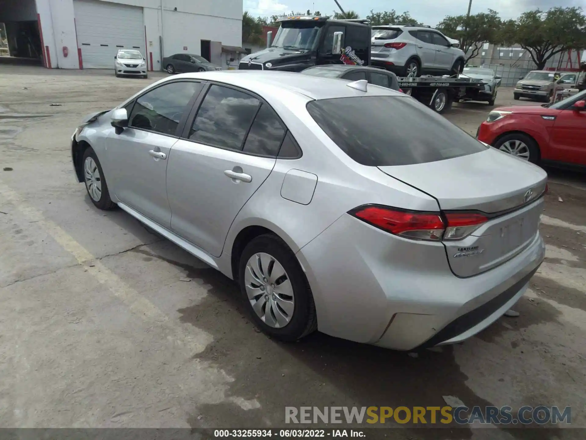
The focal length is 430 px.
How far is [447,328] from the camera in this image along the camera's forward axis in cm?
228

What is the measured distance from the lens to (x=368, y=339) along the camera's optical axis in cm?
243

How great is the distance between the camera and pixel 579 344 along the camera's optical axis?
3.08 m

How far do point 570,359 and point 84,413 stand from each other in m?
3.03

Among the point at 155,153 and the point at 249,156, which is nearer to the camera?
the point at 249,156

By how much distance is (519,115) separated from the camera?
740cm

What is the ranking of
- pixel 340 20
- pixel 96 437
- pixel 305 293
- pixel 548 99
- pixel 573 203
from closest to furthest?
pixel 96 437 < pixel 305 293 < pixel 573 203 < pixel 340 20 < pixel 548 99

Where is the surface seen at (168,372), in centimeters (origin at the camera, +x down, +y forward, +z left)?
(91, 260, 75)

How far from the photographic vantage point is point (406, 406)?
247 cm

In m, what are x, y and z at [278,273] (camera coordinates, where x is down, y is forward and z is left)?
(0.33, 2.69, 0.09)

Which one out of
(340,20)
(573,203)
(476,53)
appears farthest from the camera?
(476,53)

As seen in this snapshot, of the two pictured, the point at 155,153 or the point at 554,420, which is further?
the point at 155,153

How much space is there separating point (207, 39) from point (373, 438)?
38920mm

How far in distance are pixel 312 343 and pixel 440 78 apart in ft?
41.6

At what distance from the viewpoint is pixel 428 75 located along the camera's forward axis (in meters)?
14.2

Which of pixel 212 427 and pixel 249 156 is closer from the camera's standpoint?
pixel 212 427

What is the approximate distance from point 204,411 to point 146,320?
0.97m

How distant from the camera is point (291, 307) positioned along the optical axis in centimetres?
268

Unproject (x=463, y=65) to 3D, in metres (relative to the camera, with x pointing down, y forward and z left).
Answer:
(-5.60, 15.77, -6.21)

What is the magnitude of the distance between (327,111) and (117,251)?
246cm

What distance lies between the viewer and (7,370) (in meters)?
2.54

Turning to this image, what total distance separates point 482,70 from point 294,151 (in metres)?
20.5

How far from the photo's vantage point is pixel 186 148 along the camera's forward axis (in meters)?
3.36
